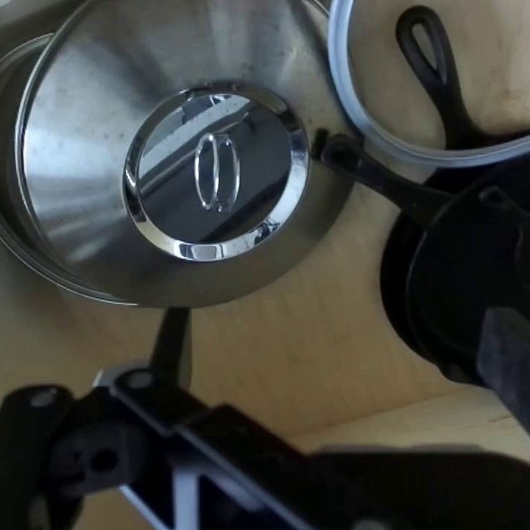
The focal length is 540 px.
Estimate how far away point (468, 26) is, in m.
0.274
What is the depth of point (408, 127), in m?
0.291
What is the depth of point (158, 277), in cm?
28.0
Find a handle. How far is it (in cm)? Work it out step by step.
Position in the image: (419, 199)
Edge pixels: (322, 145), (440, 212)
Size in the image = √((440 − 322)² + (212 − 145)²) = 136 px
True size ≈ 6.9 cm
Depth = focal length × true size / size in the image = 540 × 6.9 / 136 = 27.4 cm
